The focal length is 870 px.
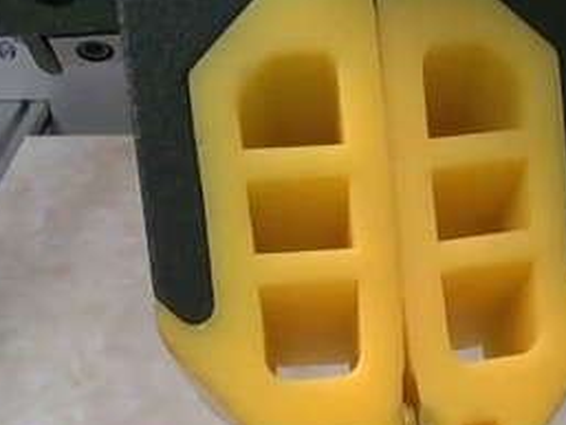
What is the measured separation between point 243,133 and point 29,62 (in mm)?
653

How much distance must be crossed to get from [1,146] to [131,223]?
15.6 centimetres

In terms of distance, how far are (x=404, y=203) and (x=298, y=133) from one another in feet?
0.055

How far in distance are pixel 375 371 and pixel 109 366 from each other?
36.8 centimetres

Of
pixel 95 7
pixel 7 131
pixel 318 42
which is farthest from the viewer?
pixel 7 131

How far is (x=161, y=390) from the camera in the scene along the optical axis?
42.2 centimetres

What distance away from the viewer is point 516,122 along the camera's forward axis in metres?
0.094

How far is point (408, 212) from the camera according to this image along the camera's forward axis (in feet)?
0.300

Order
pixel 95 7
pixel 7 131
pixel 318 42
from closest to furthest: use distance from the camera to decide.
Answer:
1. pixel 318 42
2. pixel 95 7
3. pixel 7 131

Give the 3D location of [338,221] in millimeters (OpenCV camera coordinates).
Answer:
(6, 1, 97)

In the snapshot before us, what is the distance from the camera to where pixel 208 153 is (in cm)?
9.2

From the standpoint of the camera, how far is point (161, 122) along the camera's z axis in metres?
0.092

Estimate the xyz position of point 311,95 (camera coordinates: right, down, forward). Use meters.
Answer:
(0.003, -0.013, 0.098)

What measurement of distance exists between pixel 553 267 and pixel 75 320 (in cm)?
41.0

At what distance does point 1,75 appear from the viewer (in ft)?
2.349

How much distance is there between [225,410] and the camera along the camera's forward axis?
3.57 inches

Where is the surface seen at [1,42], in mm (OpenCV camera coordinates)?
(-208, -125, 703)

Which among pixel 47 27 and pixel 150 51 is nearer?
pixel 150 51

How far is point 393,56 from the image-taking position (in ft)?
0.304

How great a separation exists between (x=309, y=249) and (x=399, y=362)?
18mm

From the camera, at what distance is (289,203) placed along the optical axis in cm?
9.5
